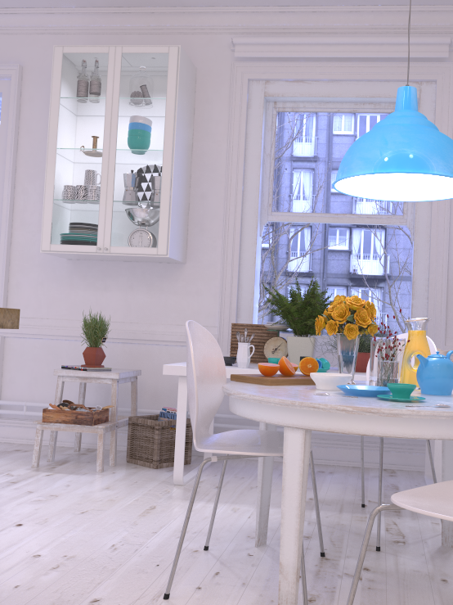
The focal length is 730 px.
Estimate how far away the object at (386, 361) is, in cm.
271.9
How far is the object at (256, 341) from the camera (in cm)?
439.5
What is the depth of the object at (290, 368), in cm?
274.8
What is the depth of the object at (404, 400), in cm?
219.3
